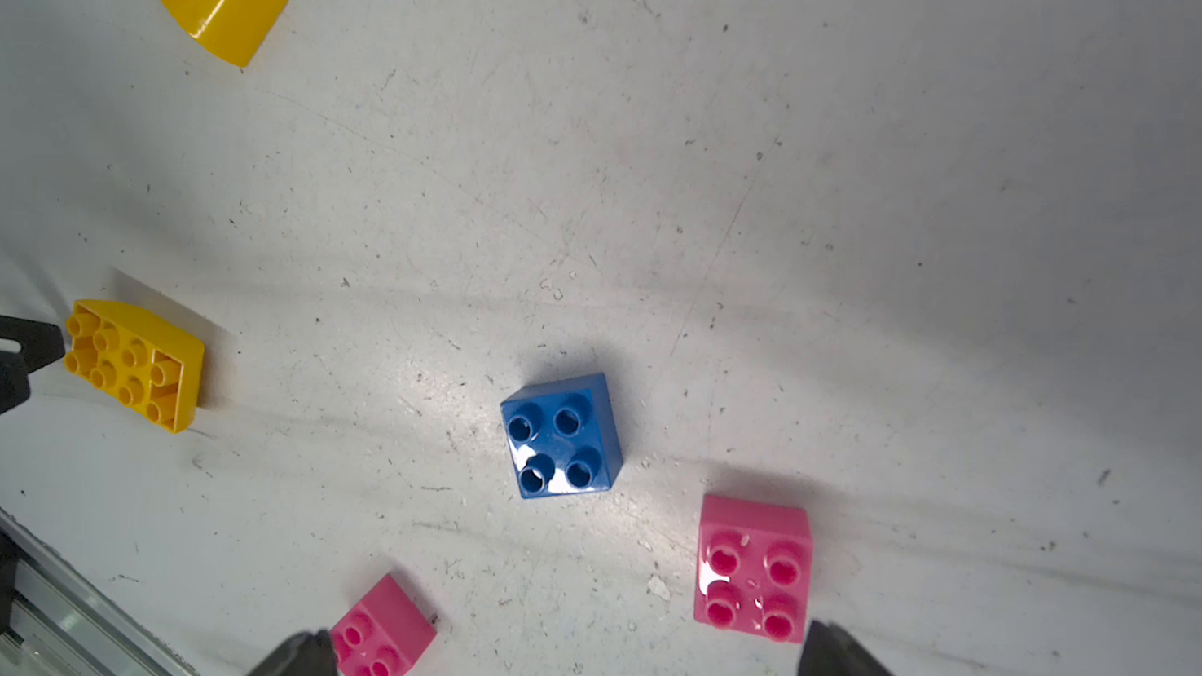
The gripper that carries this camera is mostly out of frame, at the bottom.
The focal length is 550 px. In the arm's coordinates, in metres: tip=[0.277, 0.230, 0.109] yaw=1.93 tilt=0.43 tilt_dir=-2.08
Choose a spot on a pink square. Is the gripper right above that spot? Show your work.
Pink square: at (755, 569)
Where the gripper would land: (647, 468)
Gap right in the picture ≈ 0.035 m
Gap up in the picture ≈ -0.018 m
Picture right, in the arm's axes = (cos(yaw), sin(yaw)) = (cos(1.93), sin(1.93)) = (-0.352, 0.936)
Picture up, in the arm's axes = (-sin(yaw), cos(yaw)) = (-0.936, -0.352)
Move = gap right * picture right + gap up * picture up = 0.035 * (-0.352, 0.936) + (-0.018) * (-0.936, -0.352) = (0.005, 0.039) m
Goal = tip + move = (0.277, 0.230) + (0.005, 0.039) = (0.282, 0.269) m
Distance to move = sqrt(0.005^2 + 0.039^2) = 0.039 m
Lined up (within 0.02 m)? 0.039 >= 0.02, so no
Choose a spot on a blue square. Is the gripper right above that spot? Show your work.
Blue square: at (562, 435)
Where the gripper would land: (647, 468)
Gap right in the picture ≈ -0.024 m
Gap up in the picture ≈ 0.015 m
Picture right, in the arm's axes = (cos(yaw), sin(yaw)) = (cos(1.93), sin(1.93)) = (-0.352, 0.936)
Picture up, in the arm's axes = (-sin(yaw), cos(yaw)) = (-0.936, -0.352)
Move = gap right * picture right + gap up * picture up = -0.024 * (-0.352, 0.936) + 0.015 * (-0.936, -0.352) = (-0.006, -0.028) m
Goal = tip + move = (0.277, 0.230) + (-0.006, -0.028) = (0.271, 0.202) m
Distance to move = sqrt((-0.006)^2 + (-0.028)^2) = 0.029 m
Lined up (within 0.02 m)? 0.029 >= 0.02, so no
